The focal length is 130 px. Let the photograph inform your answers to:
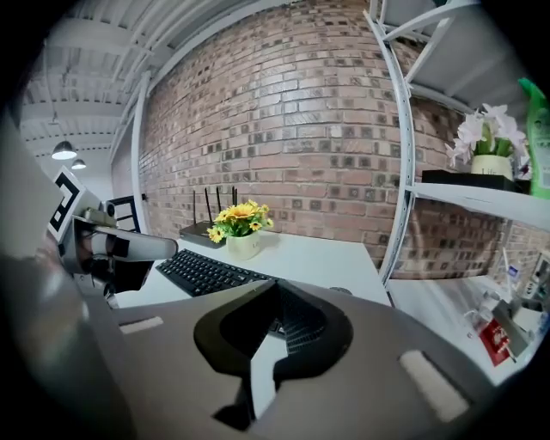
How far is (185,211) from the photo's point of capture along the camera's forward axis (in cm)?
87.8

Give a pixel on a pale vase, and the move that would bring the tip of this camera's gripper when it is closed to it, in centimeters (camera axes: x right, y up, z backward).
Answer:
[242, 247], offset (-9.8, -4.0, -28.2)

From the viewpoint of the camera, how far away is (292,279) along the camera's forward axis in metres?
0.313

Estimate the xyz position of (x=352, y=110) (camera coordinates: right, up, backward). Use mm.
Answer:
(295, 414, -375)

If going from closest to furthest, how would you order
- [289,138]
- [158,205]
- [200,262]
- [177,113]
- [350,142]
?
[200,262] → [350,142] → [289,138] → [177,113] → [158,205]

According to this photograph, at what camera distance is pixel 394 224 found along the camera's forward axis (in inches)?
15.24

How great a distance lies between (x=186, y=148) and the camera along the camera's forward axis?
73.3cm

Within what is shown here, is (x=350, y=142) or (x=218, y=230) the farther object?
(x=350, y=142)

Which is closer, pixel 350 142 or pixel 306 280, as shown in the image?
pixel 306 280

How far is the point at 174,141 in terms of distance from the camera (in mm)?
770

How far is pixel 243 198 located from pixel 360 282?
0.596m

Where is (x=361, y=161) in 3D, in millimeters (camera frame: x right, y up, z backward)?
(321, 209, -419)

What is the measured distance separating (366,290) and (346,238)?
0.283 m

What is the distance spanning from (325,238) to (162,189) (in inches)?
54.71

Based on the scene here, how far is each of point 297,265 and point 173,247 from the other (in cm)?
32.2

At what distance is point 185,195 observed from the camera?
2.744 ft

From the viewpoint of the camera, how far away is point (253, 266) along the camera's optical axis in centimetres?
36.8

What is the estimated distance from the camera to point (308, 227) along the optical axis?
0.559 metres
